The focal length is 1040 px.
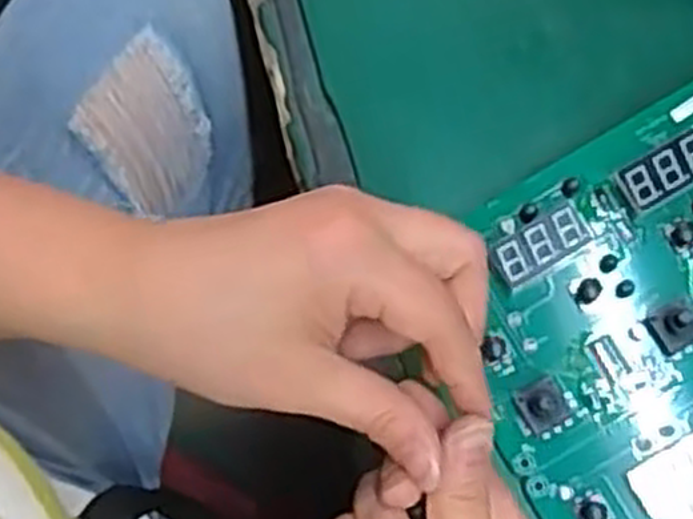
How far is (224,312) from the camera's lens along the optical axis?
313mm

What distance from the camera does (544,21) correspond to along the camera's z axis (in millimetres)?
449

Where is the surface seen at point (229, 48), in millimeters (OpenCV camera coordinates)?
(-57, -106, 530)

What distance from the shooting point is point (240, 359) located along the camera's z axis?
0.32 metres

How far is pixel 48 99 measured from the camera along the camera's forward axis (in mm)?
510

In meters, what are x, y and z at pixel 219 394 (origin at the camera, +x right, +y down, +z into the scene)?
(-0.039, 0.042, 0.328)

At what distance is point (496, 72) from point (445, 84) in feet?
0.07

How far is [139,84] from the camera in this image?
51.1 centimetres

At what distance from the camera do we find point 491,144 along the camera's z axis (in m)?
0.43

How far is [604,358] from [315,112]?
0.523 feet

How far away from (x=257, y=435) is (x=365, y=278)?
66.5 cm

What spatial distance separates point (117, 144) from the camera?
51.3 cm

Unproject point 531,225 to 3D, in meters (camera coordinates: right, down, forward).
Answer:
(0.074, -0.013, 0.408)

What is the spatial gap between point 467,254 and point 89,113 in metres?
0.24

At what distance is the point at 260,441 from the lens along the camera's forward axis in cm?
95.2

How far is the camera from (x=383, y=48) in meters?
0.45
